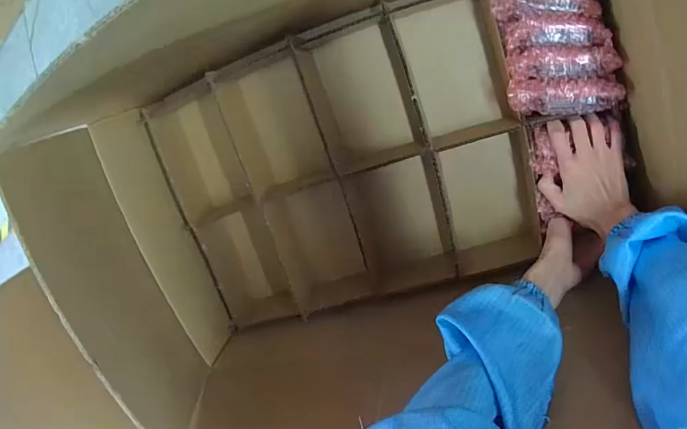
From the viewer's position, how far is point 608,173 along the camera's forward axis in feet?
1.34

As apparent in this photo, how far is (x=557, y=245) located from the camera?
1.368ft

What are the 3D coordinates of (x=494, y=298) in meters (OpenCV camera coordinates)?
(0.134, 0.074, 0.362)

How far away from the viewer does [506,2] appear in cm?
39.6

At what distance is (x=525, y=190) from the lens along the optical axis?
21.61 inches

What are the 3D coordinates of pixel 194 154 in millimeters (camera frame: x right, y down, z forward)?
(-228, -93, 625)

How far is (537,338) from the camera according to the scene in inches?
13.15

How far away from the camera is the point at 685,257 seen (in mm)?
264

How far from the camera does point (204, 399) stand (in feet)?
1.64

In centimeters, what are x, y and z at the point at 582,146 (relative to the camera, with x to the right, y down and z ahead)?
(26.3, -8.2, 42.6)

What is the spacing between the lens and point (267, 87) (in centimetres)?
59.0

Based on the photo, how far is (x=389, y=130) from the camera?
1.889 feet
